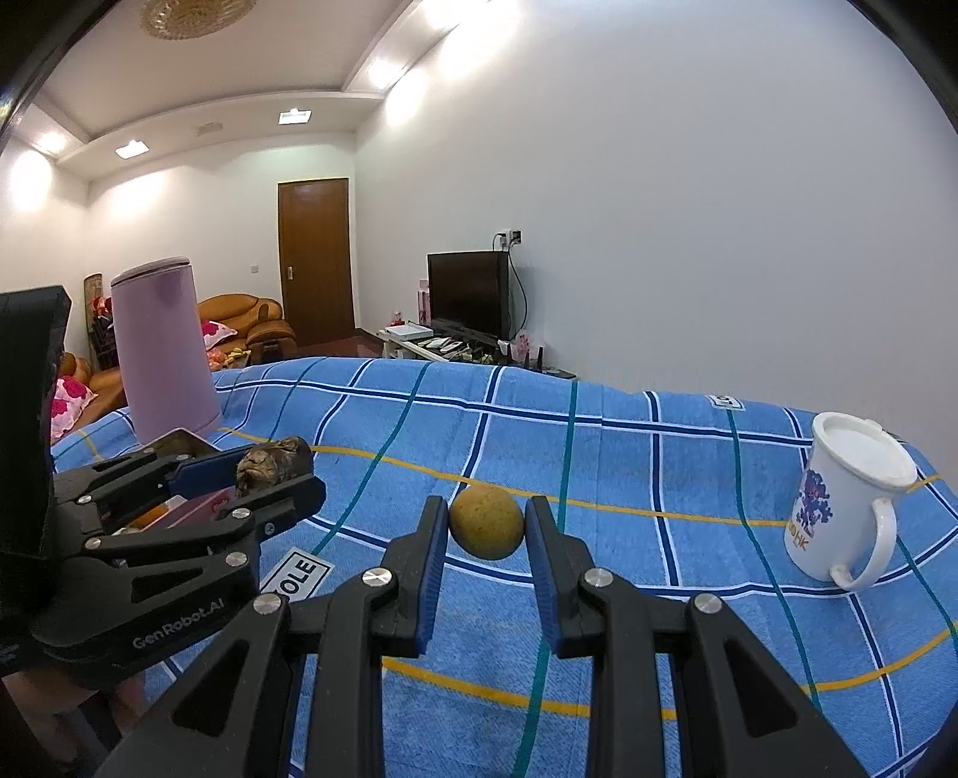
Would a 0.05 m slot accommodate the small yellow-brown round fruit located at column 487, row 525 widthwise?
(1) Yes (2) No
1
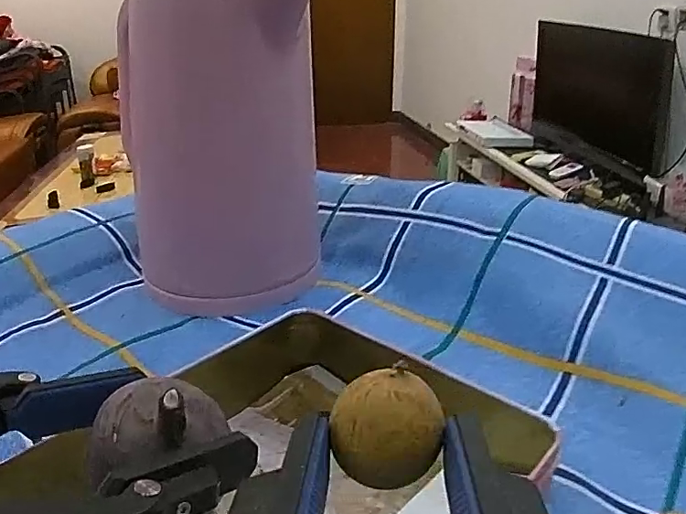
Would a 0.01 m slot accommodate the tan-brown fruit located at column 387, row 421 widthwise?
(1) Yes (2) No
2
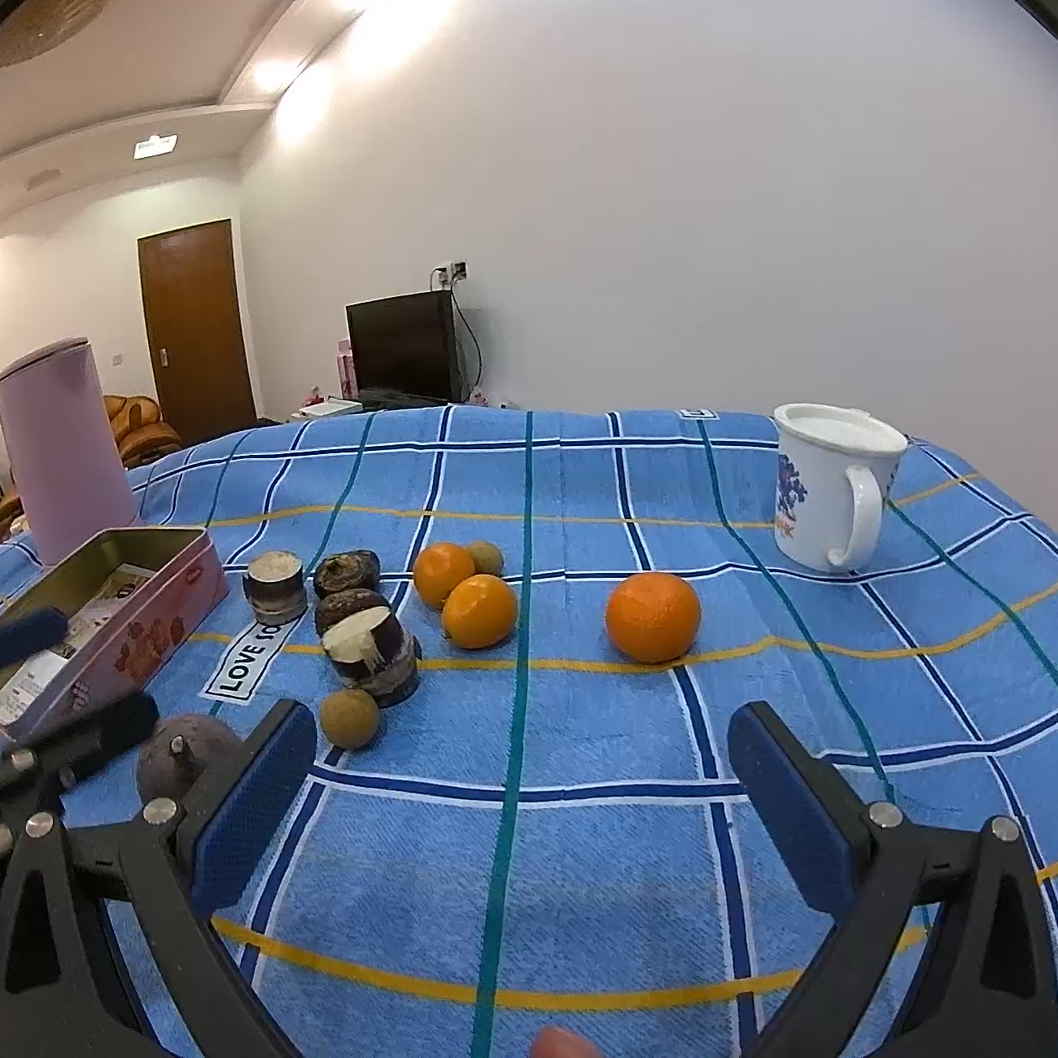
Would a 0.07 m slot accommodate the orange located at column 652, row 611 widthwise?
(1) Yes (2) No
1
